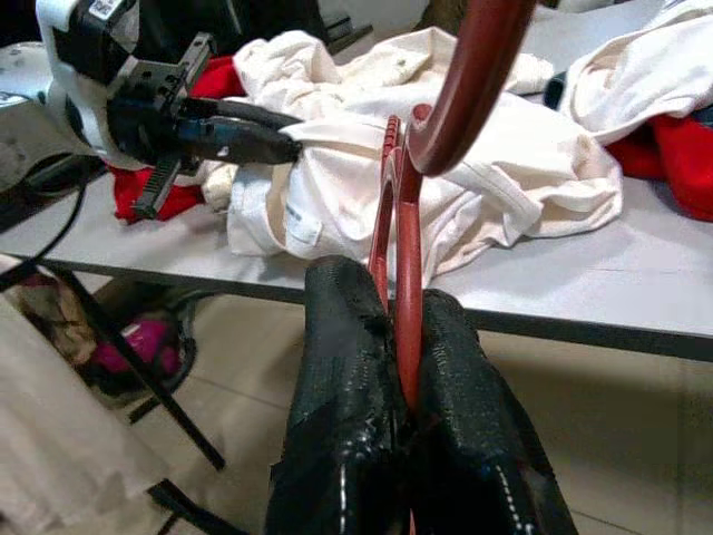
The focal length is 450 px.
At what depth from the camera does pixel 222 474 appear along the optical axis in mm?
1111

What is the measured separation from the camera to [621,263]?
24.9 centimetres

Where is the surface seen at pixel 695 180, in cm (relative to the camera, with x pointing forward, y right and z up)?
(24.6, 18.7, 4.8)

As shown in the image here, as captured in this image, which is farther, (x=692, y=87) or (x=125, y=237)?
(x=125, y=237)

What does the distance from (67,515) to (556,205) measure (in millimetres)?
866

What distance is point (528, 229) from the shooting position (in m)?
0.282

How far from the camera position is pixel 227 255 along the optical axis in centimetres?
40.5

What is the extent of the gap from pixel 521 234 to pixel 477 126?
0.254 m

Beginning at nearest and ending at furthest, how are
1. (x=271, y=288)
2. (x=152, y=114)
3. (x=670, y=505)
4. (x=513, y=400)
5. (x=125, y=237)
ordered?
1. (x=513, y=400)
2. (x=152, y=114)
3. (x=271, y=288)
4. (x=125, y=237)
5. (x=670, y=505)

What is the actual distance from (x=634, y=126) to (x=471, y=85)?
0.916 feet

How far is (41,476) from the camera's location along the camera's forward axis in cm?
69.4

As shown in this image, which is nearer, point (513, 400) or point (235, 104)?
point (513, 400)

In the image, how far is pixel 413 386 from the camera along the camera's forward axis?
67 millimetres

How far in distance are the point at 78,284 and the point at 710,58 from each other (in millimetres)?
902

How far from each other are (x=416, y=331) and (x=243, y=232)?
261mm

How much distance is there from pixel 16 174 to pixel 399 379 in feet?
1.103

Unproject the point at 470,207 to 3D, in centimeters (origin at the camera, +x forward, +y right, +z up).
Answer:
(27.8, 7.1, 3.6)

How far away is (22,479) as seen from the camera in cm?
68.0

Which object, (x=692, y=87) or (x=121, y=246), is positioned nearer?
(x=692, y=87)

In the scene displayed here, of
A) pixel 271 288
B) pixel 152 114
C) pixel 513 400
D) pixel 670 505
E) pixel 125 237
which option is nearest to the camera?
pixel 513 400

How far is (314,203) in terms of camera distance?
0.275m

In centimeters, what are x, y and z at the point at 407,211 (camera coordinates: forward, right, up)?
(8.5, 1.0, 1.0)

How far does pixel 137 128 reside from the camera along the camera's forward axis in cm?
25.6
